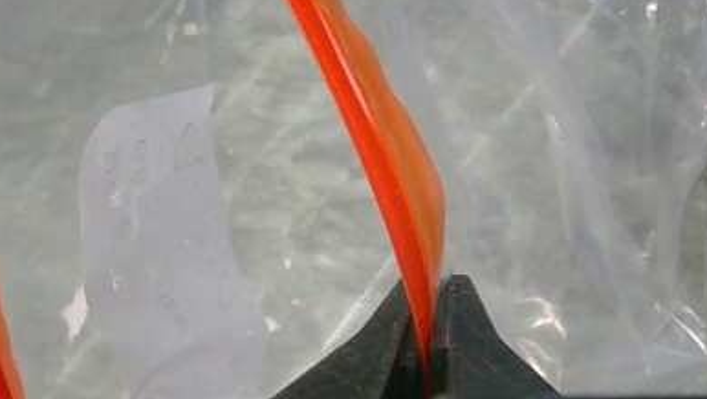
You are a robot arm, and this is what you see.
Q1. What depth does the camera see the spot at pixel (601, 147) at? Use cm. Number only.
A1. 35.1

Q2. What depth does the camera see the spot at pixel (609, 110) at? Use cm. Number only.
A2. 35.4

Q3. What depth does the camera see the spot at pixel (235, 53) at? Use cm. Number only.
A3. 38.1

